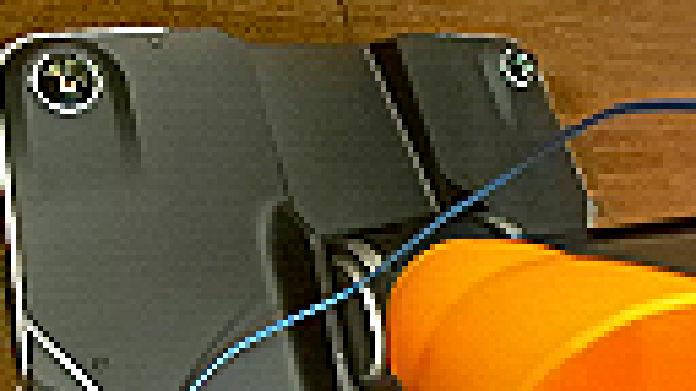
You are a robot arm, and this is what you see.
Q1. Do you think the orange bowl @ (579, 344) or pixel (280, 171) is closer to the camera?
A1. The closer one is the orange bowl @ (579, 344).

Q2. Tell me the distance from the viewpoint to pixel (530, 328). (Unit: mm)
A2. That's 148 mm.

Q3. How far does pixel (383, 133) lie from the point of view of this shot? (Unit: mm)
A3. 588 mm from the camera.

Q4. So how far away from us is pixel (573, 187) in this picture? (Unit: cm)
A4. 65.6 cm, roughly.

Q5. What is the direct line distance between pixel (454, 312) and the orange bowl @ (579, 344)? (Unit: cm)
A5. About 4.5 cm.

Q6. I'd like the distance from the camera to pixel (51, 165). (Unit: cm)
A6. 38.8 cm or so.

